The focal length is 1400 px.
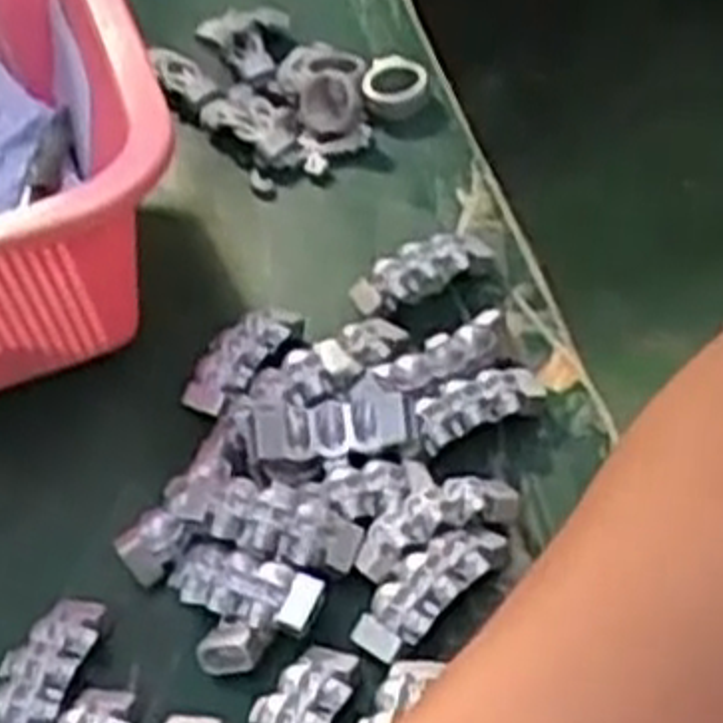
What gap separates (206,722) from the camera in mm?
353

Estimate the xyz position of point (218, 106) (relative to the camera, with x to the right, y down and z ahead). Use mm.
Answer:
(-54, -96, 544)

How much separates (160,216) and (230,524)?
17.5 cm

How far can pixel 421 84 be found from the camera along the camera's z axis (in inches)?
21.28

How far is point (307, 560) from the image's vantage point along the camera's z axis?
0.378 metres

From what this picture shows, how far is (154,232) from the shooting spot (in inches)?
20.18

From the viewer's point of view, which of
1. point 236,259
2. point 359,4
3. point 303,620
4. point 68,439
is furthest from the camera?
point 359,4

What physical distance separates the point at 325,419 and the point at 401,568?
0.057 m

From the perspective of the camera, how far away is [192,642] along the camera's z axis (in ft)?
1.244

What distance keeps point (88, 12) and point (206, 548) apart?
0.649 feet

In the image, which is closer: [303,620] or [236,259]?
[303,620]

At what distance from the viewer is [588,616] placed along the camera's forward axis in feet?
0.916

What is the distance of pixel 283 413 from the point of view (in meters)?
0.409

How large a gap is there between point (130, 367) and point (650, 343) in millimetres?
1136

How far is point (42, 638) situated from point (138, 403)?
111 millimetres

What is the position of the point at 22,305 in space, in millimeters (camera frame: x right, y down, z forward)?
(-101, -16, 430)

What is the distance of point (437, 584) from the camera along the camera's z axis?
0.366 metres

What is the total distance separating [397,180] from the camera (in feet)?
1.689

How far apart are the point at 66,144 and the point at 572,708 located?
1.088 ft

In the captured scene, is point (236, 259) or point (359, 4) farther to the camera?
point (359, 4)

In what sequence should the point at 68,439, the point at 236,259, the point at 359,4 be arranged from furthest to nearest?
the point at 359,4 → the point at 236,259 → the point at 68,439

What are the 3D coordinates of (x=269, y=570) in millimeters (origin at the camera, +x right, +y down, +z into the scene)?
(-24, 55, 369)

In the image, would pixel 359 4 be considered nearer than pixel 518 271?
No
